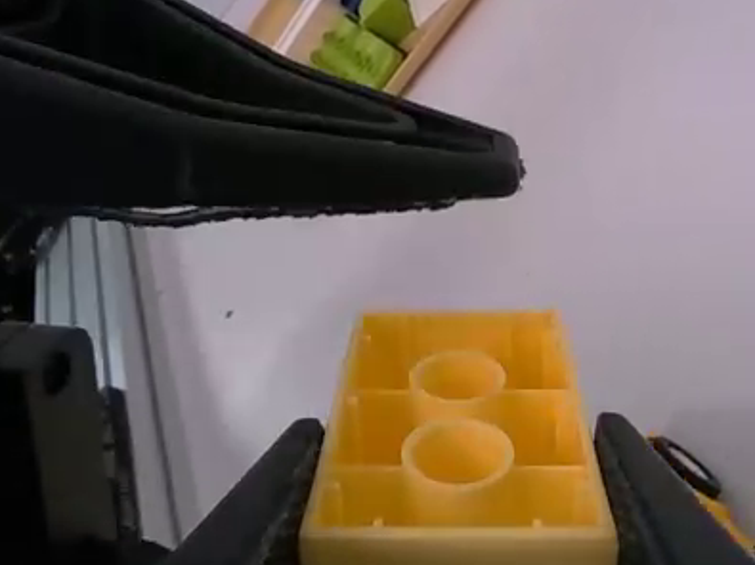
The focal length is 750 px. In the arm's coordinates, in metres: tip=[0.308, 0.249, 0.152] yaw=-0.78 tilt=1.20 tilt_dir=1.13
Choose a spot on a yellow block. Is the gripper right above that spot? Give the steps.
Yellow block: pixel (455, 560)
Going straight down, the gripper lands at: (462, 458)
Error right in the image ~ 0.008 m
Error up in the image ~ -0.014 m
Image right, in the arm's axes = (cos(yaw), sin(yaw)) = (cos(-0.78), sin(-0.78)) = (0.711, -0.703)
Image up, in the arm's axes = (-sin(yaw), cos(yaw)) = (0.703, 0.711)
Move = error right * image right + error up * image up = 0.008 * (0.711, -0.703) + (-0.014) * (0.703, 0.711) = (-0.004, -0.016) m
Target = tip + move = (0.308, 0.249) + (-0.004, -0.016) = (0.304, 0.233) m
Length of the move = sqrt((-0.004)**2 + (-0.016)**2) = 0.016 m
Lined up (within 0.02 m)? 0.016 < 0.02, so yes
